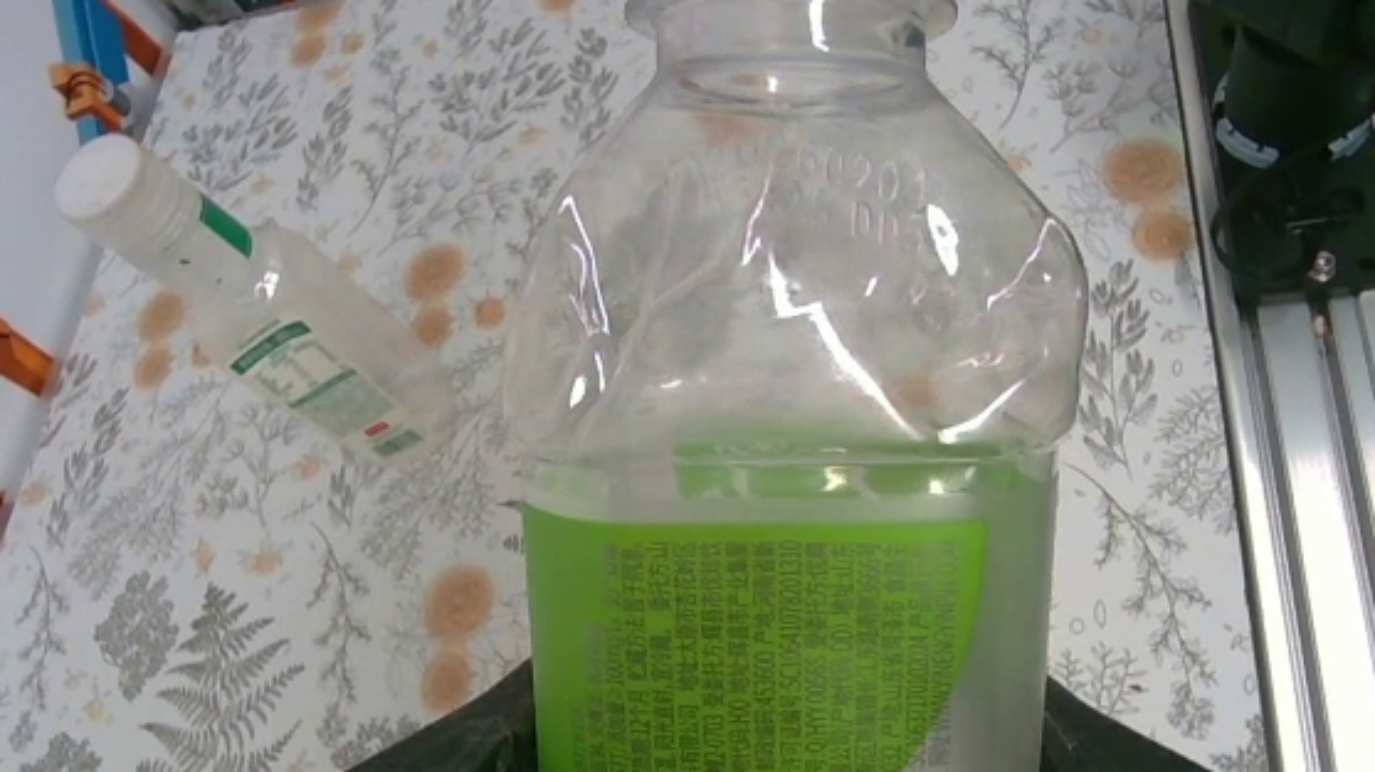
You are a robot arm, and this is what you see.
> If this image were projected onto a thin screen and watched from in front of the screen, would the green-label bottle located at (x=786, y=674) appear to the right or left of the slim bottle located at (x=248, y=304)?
Right
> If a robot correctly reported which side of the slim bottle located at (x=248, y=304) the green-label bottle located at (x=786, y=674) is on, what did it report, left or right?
Right
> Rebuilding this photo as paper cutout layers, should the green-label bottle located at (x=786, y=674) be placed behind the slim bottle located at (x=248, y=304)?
No
